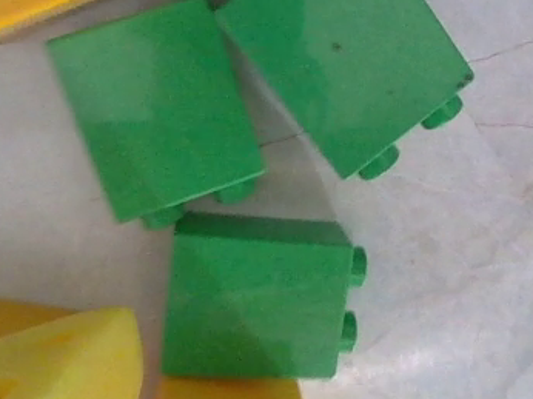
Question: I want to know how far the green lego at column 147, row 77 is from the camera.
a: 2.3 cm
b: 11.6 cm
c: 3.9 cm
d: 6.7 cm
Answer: b

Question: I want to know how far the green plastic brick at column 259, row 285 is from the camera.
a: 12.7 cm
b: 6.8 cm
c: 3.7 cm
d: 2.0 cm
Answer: a

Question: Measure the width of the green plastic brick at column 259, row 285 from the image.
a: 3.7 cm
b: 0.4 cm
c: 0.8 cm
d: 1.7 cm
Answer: a

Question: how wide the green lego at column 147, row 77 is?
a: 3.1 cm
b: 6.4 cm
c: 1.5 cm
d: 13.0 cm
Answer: a

